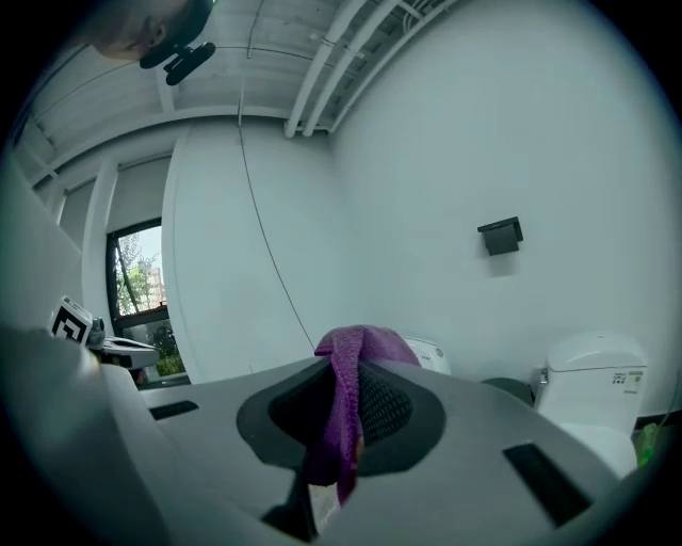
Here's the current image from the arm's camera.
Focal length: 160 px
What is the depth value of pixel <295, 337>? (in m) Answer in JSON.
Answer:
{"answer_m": 1.148}
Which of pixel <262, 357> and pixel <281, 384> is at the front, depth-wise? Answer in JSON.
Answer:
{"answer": "pixel <281, 384>"}
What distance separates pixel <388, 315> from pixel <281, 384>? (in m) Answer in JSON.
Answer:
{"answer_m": 1.339}
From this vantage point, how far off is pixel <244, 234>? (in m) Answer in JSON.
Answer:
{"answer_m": 1.061}
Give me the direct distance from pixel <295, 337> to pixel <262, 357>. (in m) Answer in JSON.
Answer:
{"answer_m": 0.285}
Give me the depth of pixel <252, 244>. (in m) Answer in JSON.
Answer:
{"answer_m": 1.082}
